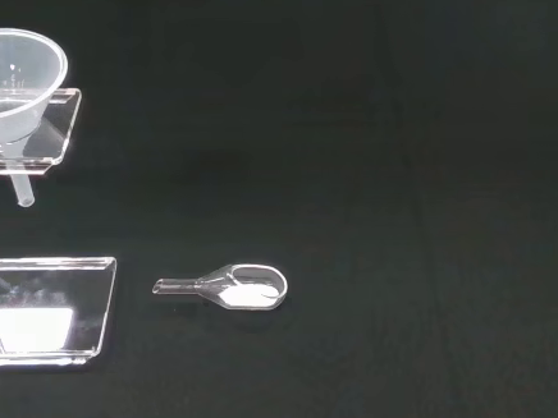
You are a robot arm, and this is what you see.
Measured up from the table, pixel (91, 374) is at 0.0 centimetres.
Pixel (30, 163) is 17.9 centimetres above the table.
